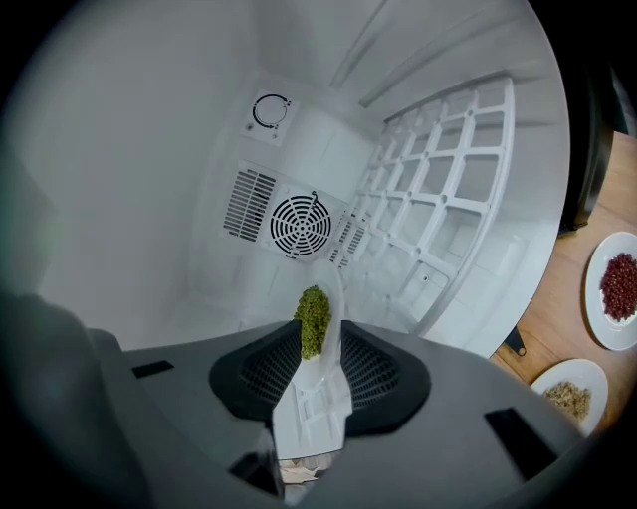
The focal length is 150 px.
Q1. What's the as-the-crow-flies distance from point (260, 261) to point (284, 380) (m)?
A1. 0.154 meters or so.

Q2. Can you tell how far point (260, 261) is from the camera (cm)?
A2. 20.4 centimeters or so.

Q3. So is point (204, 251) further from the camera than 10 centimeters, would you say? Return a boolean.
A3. true

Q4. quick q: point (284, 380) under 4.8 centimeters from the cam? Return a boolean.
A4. false

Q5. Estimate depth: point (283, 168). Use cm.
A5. Approximately 16.6 centimeters.

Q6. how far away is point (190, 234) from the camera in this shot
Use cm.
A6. I'd estimate 15.6 centimeters.

